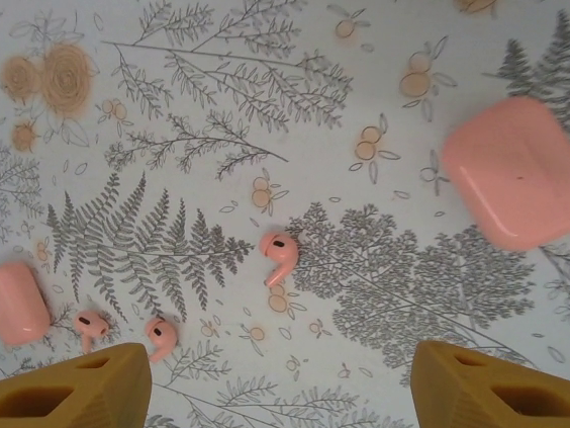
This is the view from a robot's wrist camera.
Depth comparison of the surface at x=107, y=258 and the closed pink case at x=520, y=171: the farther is the surface at x=107, y=258.
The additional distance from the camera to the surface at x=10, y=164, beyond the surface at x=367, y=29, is 9.4cm.
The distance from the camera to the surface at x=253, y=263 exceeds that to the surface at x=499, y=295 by 4.2cm.
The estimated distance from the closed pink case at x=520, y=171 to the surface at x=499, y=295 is 6.2cm.
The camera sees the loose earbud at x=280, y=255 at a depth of 20.4cm.
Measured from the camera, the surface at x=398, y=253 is 19.8cm away.
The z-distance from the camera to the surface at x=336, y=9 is 19.1cm.
